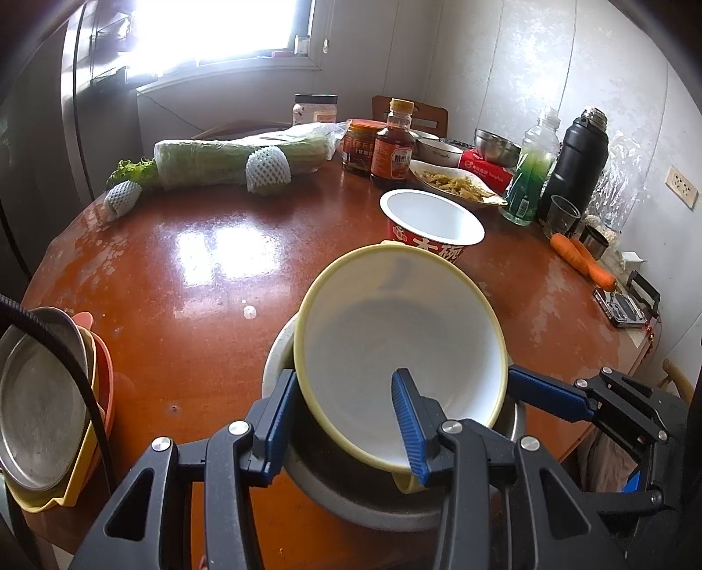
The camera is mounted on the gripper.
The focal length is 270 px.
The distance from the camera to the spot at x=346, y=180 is 0.413 m.
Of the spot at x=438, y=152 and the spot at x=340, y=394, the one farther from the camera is the spot at x=438, y=152.
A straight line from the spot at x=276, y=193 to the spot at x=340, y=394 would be 0.311 m long.
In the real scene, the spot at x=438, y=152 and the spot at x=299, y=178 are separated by 0.314 m, point to point.
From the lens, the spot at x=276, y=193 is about 0.344 m away.
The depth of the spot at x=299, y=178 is 0.401 m.
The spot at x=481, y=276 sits 0.276 m from the camera.
